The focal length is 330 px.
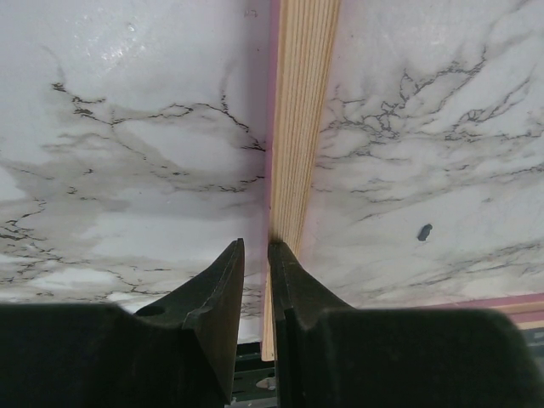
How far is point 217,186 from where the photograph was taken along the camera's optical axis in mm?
146

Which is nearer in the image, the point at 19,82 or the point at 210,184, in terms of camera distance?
the point at 19,82

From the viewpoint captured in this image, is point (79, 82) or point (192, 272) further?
point (192, 272)

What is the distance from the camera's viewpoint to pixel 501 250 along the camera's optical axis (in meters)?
0.218

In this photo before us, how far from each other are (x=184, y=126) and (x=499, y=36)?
0.115m

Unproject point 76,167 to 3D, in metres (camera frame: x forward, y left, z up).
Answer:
(0.130, 0.077, 0.016)

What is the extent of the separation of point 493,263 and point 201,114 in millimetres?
221

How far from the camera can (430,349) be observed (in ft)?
0.101

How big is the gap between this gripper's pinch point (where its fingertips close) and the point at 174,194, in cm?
4.5

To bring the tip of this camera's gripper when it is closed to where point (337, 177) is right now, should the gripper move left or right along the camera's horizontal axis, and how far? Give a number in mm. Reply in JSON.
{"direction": "right", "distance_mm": 35}

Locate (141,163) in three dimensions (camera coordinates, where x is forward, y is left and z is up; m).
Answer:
(0.132, 0.053, 0.018)

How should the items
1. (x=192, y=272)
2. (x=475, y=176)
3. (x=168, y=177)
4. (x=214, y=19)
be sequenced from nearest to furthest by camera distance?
(x=214, y=19), (x=168, y=177), (x=475, y=176), (x=192, y=272)

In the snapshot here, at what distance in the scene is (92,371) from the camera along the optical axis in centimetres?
2.9

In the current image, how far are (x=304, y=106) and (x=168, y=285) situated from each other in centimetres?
13.8

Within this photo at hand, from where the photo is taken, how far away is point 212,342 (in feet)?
0.212

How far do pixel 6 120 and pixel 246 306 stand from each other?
6.49 inches

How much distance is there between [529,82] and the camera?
0.421ft

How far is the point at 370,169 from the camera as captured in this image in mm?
151

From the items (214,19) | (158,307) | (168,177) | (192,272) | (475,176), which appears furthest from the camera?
(192,272)

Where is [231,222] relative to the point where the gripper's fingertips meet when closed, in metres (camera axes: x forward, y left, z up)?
(0.015, 0.015, 0.012)

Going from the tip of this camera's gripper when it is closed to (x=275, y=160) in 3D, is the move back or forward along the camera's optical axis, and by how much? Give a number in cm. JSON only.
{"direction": "back", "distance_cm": 3.0}

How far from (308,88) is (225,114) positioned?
0.033 metres

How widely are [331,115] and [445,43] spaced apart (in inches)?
1.77

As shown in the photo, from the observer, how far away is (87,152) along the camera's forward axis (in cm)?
12.5

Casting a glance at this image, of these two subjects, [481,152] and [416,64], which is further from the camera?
[481,152]

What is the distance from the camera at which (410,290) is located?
241 mm

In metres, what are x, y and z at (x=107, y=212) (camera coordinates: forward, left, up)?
(0.149, 0.075, -0.002)
